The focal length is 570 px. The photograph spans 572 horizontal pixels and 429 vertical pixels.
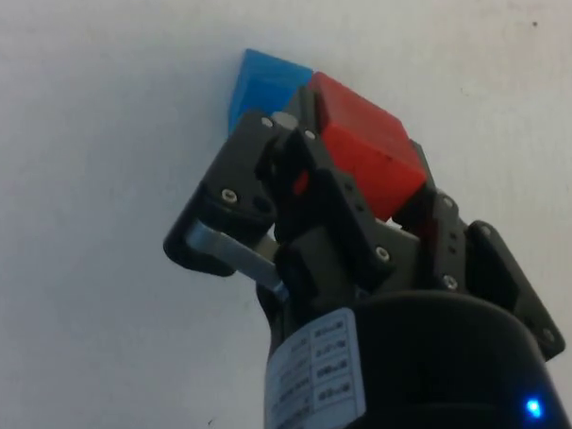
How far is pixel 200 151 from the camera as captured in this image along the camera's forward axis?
0.44 meters

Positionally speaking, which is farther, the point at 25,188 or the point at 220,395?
the point at 220,395

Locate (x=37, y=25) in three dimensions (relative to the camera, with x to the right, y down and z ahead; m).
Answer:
(-0.163, -0.123, 0.379)

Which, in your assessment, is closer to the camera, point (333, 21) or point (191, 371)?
point (333, 21)

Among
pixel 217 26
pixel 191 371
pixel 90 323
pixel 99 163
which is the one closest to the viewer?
pixel 217 26

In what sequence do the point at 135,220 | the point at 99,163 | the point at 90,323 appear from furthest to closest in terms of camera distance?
the point at 90,323 → the point at 135,220 → the point at 99,163

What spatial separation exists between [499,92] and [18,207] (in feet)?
1.24

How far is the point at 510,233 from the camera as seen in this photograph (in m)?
0.50

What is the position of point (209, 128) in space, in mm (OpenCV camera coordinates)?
(-57, -64, 427)

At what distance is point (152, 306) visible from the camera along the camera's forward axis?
52.1cm

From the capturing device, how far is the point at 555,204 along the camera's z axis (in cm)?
49.0

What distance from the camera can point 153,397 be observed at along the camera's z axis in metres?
0.59

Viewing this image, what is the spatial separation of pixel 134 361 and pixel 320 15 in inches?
14.42

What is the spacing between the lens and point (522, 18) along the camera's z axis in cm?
40.0

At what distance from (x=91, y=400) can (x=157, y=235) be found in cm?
22.1

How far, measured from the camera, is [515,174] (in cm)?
47.0

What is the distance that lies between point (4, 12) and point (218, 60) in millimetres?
139

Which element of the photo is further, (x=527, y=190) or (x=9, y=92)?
(x=527, y=190)

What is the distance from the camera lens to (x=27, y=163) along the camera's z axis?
17.06 inches

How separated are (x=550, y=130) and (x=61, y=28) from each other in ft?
1.19

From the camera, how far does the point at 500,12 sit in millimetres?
396

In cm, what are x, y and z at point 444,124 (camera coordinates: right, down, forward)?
(12.0, -6.9, 44.0)

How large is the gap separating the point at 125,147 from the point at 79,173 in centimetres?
4.2
